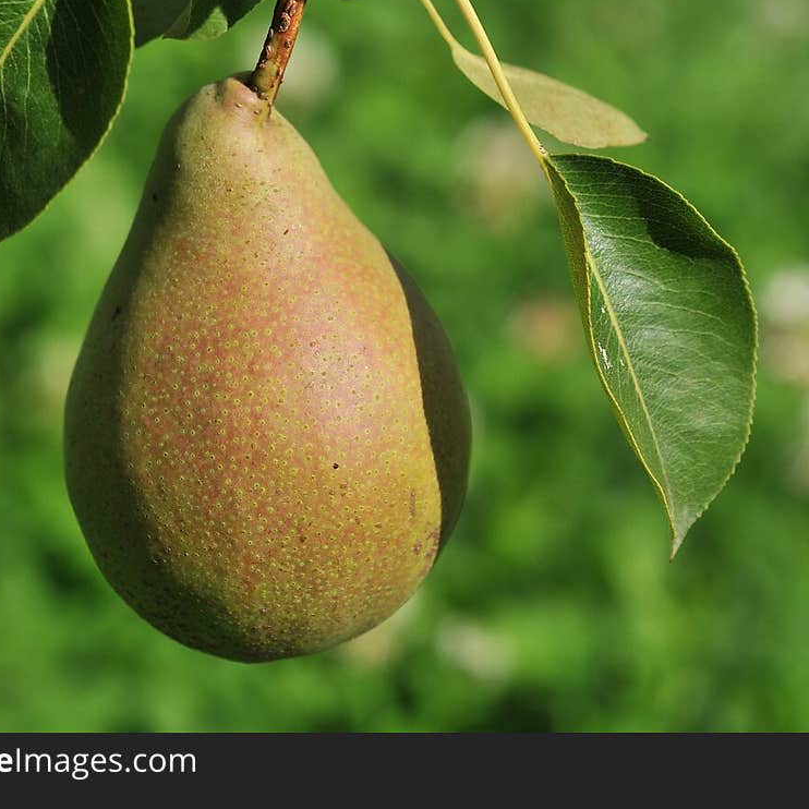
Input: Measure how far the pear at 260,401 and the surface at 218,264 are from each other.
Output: 3 cm
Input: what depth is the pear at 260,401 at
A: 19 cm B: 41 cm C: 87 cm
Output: B
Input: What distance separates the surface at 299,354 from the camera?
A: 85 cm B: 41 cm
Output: B
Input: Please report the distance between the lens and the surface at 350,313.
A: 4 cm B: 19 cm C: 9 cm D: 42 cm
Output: D
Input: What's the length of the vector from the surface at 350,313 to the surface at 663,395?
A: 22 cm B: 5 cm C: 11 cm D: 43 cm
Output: B
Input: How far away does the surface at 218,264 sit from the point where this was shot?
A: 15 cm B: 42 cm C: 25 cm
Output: B
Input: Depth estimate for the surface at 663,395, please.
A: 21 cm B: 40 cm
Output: B
